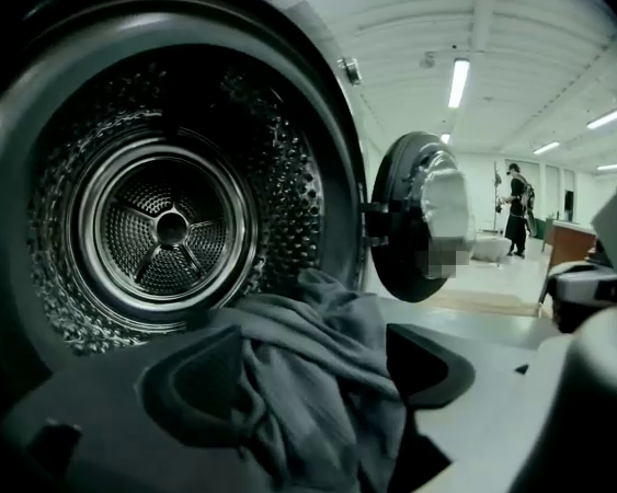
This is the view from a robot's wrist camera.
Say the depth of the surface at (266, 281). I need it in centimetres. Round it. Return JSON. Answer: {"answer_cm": 57}
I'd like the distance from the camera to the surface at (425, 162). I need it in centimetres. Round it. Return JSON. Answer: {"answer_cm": 29}
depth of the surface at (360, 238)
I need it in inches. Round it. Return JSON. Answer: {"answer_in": 12}
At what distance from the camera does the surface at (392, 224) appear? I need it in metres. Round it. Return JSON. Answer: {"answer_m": 0.29}
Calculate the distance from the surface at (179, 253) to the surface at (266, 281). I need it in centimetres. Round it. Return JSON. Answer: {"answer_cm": 30}
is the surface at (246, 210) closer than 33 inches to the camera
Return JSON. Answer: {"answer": true}
